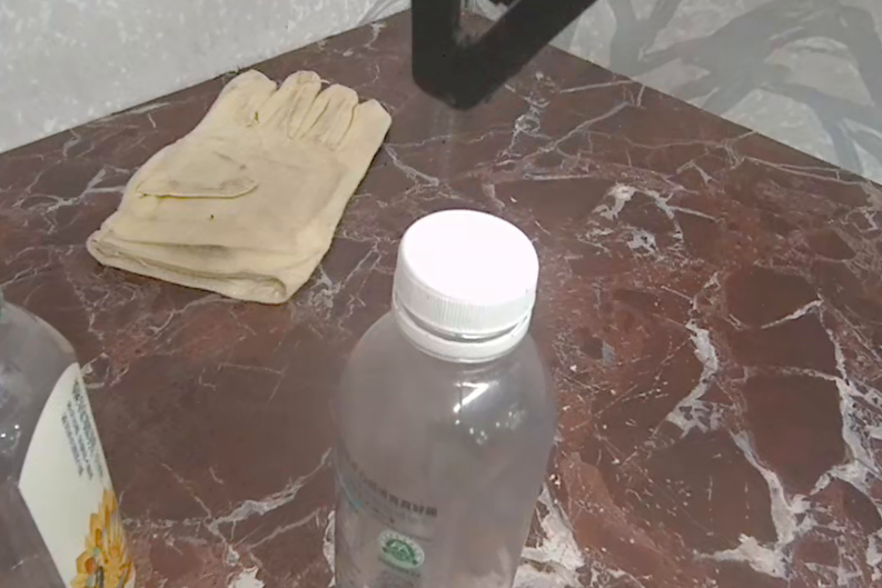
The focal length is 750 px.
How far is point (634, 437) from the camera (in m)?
0.389
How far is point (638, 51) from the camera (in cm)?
77.2
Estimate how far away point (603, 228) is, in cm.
52.4
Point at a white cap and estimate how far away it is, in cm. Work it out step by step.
Pixel: (467, 261)
Endpoints: (453, 359), (476, 212)
Size in pixels = √((476 − 453)² + (359 − 212)²) = 149 px
Actual size ≈ 4.1 cm
Distance from the camera = focal length × actual size / size in pixels = 750 × 4.1 / 149 = 20.6 cm
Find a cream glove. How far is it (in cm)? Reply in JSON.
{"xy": [229, 210], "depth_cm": 49.0}
